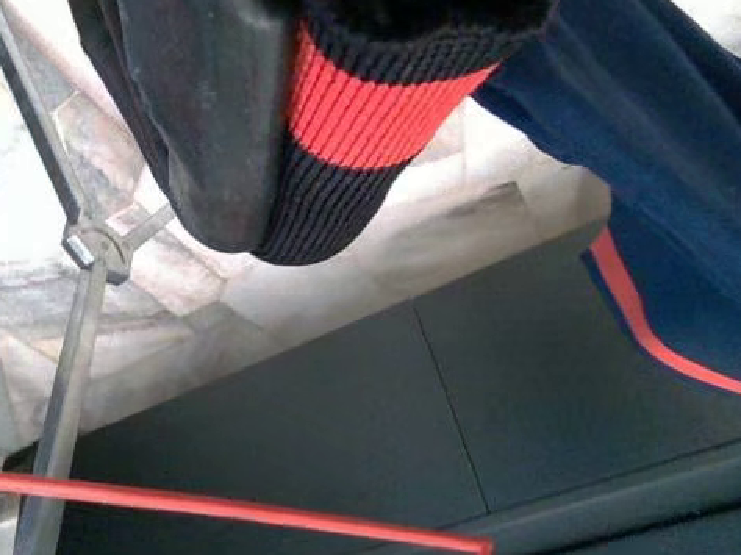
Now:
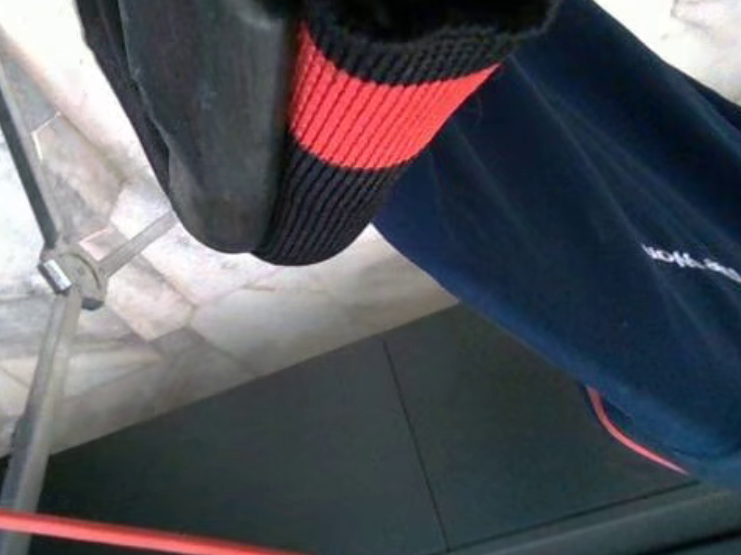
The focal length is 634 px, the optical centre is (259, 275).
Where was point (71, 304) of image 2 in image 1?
[95, 279]
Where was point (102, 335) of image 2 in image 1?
[135, 313]
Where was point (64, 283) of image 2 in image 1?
[88, 258]
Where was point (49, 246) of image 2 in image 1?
[71, 222]
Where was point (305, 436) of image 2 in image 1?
[339, 405]
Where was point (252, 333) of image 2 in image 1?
[283, 305]
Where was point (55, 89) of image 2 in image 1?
[72, 67]
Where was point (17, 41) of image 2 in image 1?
[31, 19]
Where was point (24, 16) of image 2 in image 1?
out of view
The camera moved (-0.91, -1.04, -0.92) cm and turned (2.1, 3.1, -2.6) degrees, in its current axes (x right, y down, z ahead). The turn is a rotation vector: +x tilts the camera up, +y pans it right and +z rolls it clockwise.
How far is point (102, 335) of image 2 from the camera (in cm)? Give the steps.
In image 1: (135, 313)
Lens distortion: small
Without the rotation = (135, 313) rotated by (-2.1, -3.1, 2.6) degrees = (96, 330)
Parallax in x = 96 − 102 = -6 px, too small to triangulate
Depth by eye ≈ 118.8 cm
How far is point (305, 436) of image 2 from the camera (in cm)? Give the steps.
In image 1: (339, 405)
Lens distortion: small
Without the rotation = (339, 405) rotated by (-2.1, -3.1, 2.6) degrees = (298, 431)
Parallax in x = 298 − 305 = -7 px, too small to triangulate
Depth by eye ≈ 87.0 cm
